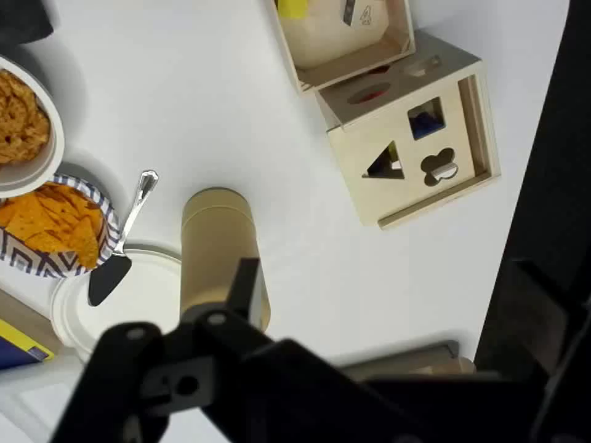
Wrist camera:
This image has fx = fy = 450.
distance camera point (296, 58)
approximately 20.1 in
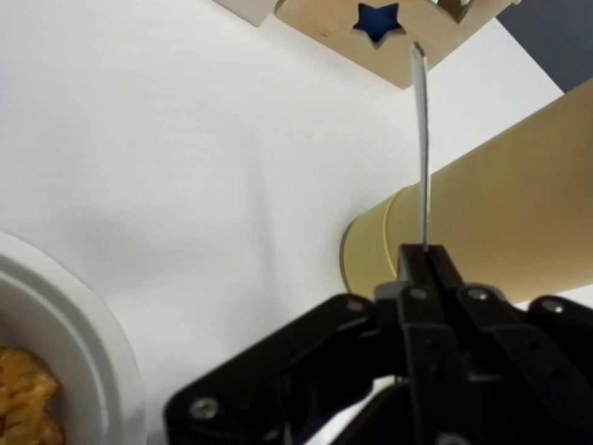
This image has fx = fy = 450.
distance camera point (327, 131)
approximately 13.8 in
